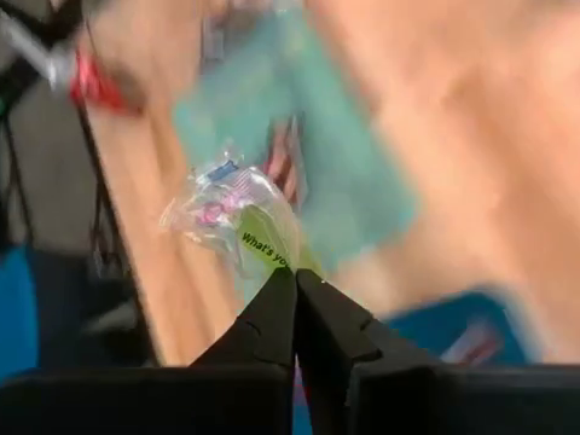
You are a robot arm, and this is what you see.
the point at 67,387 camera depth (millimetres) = 34
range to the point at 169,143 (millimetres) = 539
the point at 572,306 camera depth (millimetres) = 328
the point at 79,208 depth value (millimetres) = 1958
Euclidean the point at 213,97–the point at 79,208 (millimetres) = 1761
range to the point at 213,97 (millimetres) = 511
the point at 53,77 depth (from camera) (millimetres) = 470
